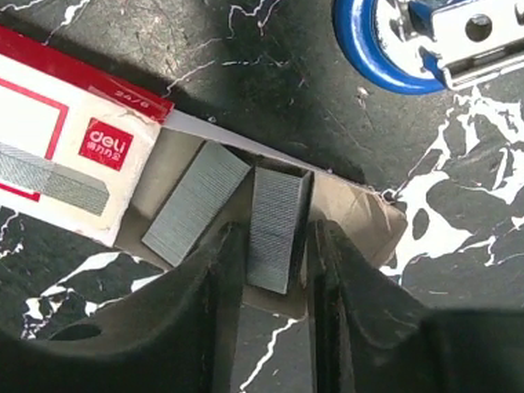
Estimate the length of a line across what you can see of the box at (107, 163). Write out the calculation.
Actual size ~ 3.9 cm
Edges: (77, 232), (141, 88)
Size in the image = sqrt((141 - 77)**2 + (232 - 88)**2) = 158 px
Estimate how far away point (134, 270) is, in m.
0.157
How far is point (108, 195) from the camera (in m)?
0.129
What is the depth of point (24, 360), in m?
0.035
